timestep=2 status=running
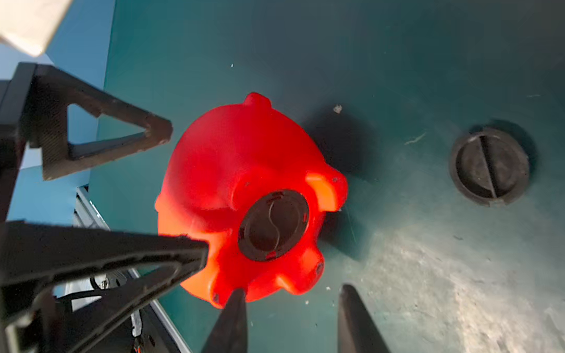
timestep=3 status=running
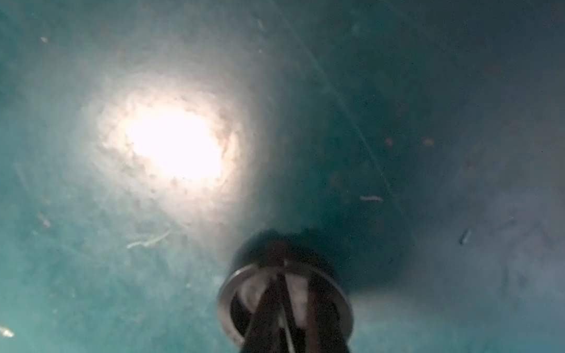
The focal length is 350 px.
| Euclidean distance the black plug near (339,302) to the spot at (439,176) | 3.9 centimetres |
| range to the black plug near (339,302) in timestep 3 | 9.6 centimetres |
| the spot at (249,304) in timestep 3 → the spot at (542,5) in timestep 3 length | 9.4 centimetres |
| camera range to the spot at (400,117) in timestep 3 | 7.6 centimetres |
